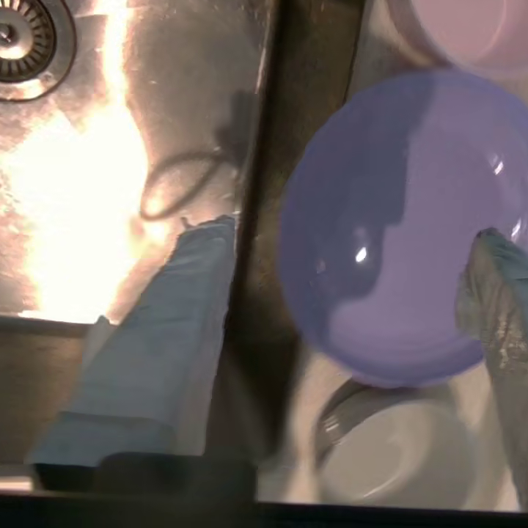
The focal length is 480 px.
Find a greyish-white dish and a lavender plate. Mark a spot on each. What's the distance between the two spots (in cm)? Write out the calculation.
Greyish-white dish: pixel (393, 455), depth: about 37.3 cm
Lavender plate: pixel (423, 219), depth: about 32.9 cm
Difference in the image plane: about 18.2 cm
Depth difference = 37.3 - 32.9 = 4.4 cm
Distance = sqrt(difference in the image plane^2 + depth difference^2) = sqrt(18.2^2 + 4.4^2) = 18.7 cm
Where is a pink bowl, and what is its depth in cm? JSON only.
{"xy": [488, 28], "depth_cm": 31.2}
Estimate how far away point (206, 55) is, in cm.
49.1
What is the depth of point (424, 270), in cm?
33.6
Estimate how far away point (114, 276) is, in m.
0.514
